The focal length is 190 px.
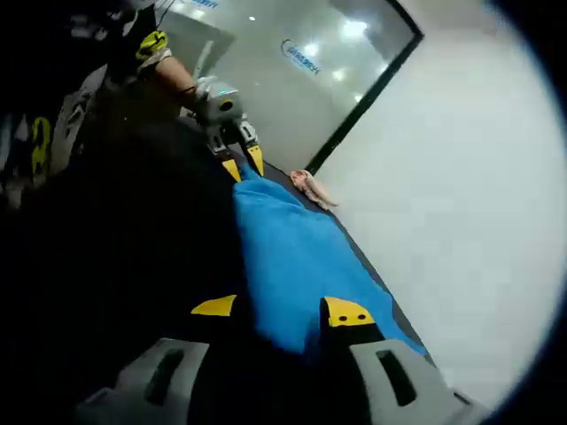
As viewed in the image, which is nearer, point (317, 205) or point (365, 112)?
point (317, 205)

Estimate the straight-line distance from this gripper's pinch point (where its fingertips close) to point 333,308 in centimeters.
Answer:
4.0

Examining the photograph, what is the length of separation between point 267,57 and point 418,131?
0.756 meters

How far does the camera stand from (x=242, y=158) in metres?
0.505

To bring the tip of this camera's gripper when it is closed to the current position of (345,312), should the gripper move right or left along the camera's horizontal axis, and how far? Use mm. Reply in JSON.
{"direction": "right", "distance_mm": 22}

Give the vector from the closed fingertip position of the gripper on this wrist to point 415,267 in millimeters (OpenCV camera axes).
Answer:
(370, 104, 291)

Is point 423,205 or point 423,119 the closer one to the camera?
point 423,205

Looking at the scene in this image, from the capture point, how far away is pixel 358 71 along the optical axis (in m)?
0.769

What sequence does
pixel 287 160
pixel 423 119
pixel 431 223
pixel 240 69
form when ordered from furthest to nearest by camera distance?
pixel 287 160 > pixel 240 69 > pixel 423 119 > pixel 431 223

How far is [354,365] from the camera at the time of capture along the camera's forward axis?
0.147ft

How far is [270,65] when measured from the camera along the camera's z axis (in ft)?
2.273

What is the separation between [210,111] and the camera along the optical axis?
249 millimetres

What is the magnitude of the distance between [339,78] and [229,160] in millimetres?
903

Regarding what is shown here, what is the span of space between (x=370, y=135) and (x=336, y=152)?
0.223 metres

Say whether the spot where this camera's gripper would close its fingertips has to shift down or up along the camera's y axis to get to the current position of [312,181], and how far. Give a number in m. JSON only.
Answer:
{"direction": "up", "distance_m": 0.161}

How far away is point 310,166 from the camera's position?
3.400 feet

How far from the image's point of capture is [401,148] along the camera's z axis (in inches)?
24.04

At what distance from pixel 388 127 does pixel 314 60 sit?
19.85 inches

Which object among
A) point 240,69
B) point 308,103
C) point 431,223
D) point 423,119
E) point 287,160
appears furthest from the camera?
point 287,160

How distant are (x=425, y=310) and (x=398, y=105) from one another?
891mm

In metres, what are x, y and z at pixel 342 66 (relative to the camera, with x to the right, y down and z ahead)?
(0.322, -0.790, 0.744)

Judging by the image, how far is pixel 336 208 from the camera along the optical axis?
0.791 meters

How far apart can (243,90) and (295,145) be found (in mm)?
407

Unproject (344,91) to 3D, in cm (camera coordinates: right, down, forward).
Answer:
(33.8, -66.8, 83.4)

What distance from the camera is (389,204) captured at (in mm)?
582

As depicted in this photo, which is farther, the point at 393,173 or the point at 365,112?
the point at 365,112

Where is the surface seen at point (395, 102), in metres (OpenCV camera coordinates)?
(0.580, -0.569, 0.707)
